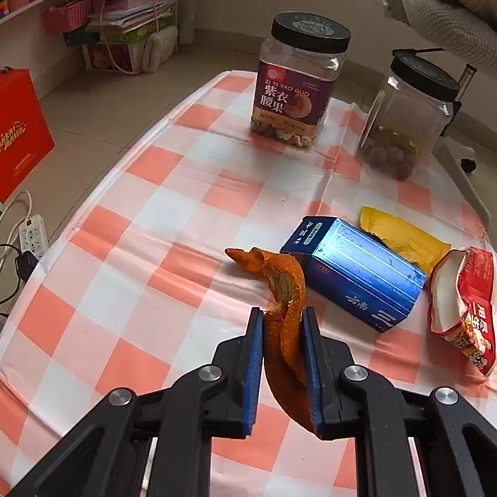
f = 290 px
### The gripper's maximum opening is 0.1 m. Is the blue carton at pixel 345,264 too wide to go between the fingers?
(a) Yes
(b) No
(b) No

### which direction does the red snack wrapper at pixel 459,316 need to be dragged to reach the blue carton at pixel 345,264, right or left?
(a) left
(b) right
(a) left

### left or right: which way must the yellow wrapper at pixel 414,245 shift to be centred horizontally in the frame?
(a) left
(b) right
(a) left

